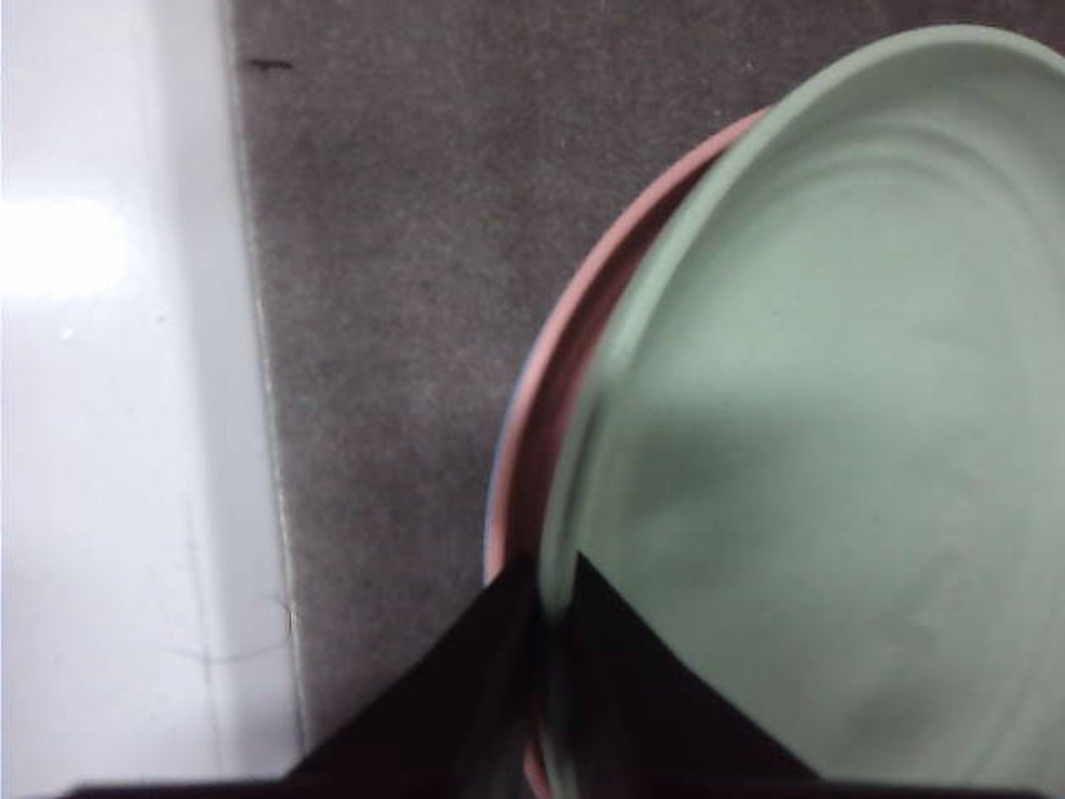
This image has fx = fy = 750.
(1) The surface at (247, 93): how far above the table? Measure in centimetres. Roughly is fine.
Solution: 0 cm
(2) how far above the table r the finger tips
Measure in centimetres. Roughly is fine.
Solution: 6 cm
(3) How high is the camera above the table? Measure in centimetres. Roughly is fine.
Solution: 18 cm
